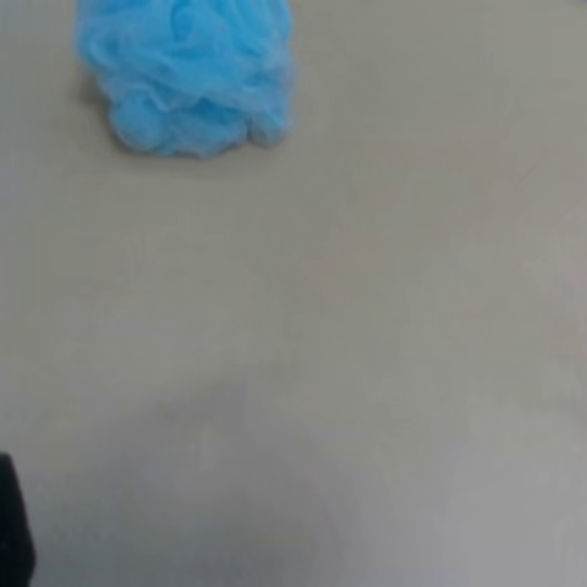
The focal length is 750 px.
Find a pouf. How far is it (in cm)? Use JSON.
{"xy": [185, 72], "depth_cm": 45.6}
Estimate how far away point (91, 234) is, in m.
0.472
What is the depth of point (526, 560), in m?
0.356
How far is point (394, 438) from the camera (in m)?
0.392
